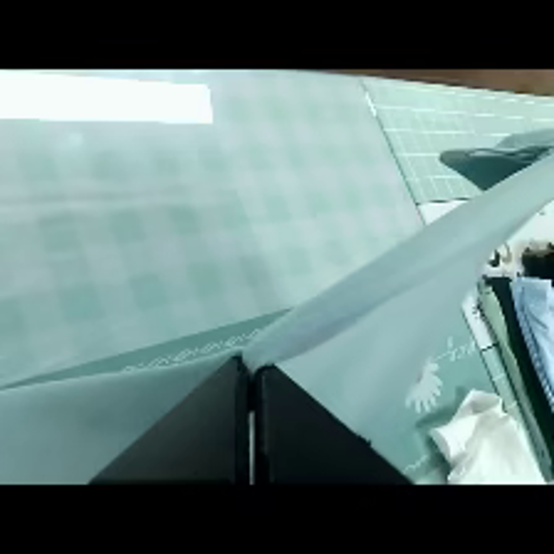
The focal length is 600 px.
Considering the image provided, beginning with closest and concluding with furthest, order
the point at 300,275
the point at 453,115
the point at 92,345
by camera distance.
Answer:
the point at 92,345 < the point at 300,275 < the point at 453,115

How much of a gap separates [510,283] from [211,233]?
560 mm

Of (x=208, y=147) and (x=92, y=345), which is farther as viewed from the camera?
(x=208, y=147)

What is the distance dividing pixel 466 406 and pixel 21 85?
70.9 centimetres

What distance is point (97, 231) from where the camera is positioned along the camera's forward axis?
2.097ft

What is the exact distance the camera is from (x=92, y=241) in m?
0.631

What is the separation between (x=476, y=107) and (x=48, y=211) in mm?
963

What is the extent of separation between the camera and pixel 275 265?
761 millimetres

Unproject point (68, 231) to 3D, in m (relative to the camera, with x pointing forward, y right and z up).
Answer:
(0.620, -0.199, 0.058)

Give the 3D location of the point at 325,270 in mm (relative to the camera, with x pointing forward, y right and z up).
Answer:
(808, 91, 21)

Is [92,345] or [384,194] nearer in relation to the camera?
[92,345]

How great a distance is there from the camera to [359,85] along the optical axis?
1028 millimetres

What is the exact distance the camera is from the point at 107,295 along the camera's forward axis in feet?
2.011

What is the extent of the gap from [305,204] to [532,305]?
413 millimetres

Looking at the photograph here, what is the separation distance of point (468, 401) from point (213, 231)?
1.446ft

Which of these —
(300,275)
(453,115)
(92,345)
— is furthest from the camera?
(453,115)

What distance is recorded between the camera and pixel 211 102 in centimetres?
81.5

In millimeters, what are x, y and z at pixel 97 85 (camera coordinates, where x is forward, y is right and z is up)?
(720, -195, 244)

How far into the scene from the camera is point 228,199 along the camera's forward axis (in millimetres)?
764

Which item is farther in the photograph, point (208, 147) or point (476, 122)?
point (476, 122)

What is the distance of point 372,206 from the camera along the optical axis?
92.4cm

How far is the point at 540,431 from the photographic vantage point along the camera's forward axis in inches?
36.03

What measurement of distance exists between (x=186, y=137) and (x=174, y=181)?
0.256 ft
